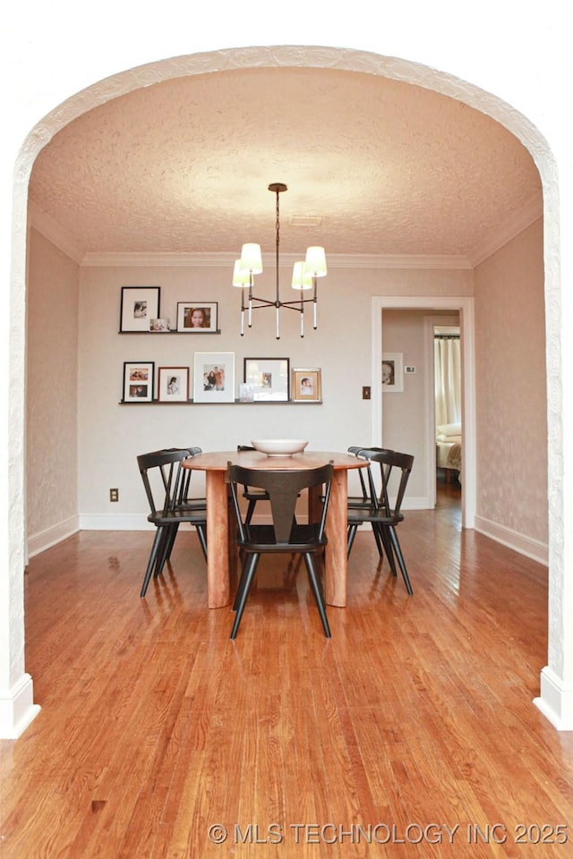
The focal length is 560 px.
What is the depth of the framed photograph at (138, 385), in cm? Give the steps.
Edge pixels: (138, 361), (138, 403)
True span ≈ 37.3 cm
Span in the image = 403 − 361 = 42 px
Distance = focal length × true span / span in the image = 560 × 37.3 / 42 = 497.3 cm
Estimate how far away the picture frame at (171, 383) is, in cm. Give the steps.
Edge pixels: (173, 367), (173, 403)
True span ≈ 32.9 cm
Span in the image = 403 − 367 = 36 px
Distance = focal length × true span / span in the image = 560 × 32.9 / 36 = 511.8 cm
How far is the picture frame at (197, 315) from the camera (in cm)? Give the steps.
Edge pixels: (176, 317), (217, 317)
True span ≈ 37.3 cm
Span in the image = 217 − 176 = 41 px
Distance = focal length × true span / span in the image = 560 × 37.3 / 41 = 509.5 cm
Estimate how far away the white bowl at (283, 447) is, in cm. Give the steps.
Edge pixels: (252, 446), (307, 446)
True span ≈ 32.0 cm
Span in the image = 307 − 252 = 55 px
Distance = focal length × true span / span in the image = 560 × 32.0 / 55 = 325.8 cm
